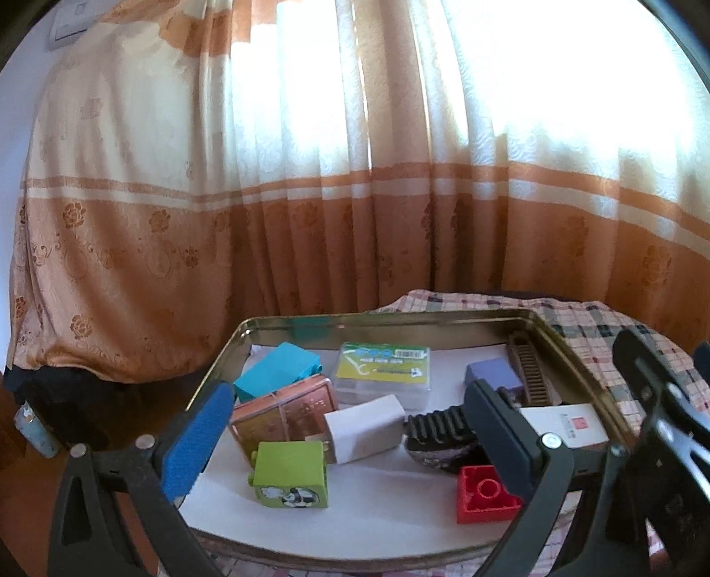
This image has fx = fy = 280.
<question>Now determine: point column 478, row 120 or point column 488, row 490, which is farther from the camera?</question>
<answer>point column 478, row 120</answer>
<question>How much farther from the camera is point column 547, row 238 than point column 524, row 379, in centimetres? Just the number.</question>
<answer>23.5</answer>
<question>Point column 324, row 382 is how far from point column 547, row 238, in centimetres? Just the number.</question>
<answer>48.6</answer>
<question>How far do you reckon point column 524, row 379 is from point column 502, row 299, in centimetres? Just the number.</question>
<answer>18.0</answer>
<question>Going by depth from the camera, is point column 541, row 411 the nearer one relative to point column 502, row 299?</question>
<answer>Yes</answer>
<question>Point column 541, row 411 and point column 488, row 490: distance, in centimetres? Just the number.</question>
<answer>7.1</answer>
